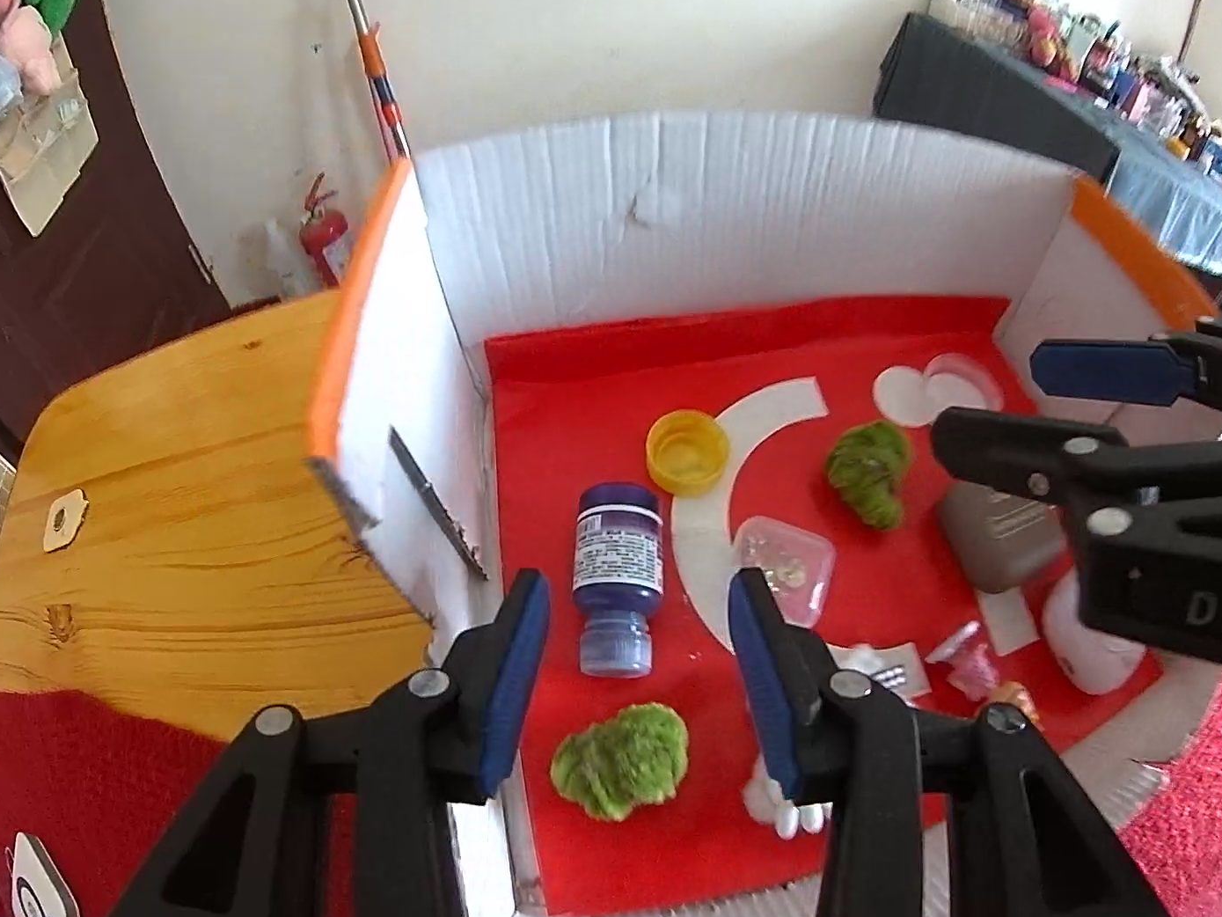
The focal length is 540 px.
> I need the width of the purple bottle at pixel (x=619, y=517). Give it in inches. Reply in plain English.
The physical width of the purple bottle at pixel (x=619, y=517) comes out to 1 inch.
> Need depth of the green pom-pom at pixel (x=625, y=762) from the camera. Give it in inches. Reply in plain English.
The estimated depth of the green pom-pom at pixel (x=625, y=762) from the camera is 5 inches.
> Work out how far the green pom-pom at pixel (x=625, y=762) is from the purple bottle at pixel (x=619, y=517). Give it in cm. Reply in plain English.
The segment joining the green pom-pom at pixel (x=625, y=762) and the purple bottle at pixel (x=619, y=517) has a length of 7 centimeters.
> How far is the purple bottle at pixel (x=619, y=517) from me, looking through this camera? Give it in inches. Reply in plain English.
The estimated depth of the purple bottle at pixel (x=619, y=517) from the camera is 6 inches.
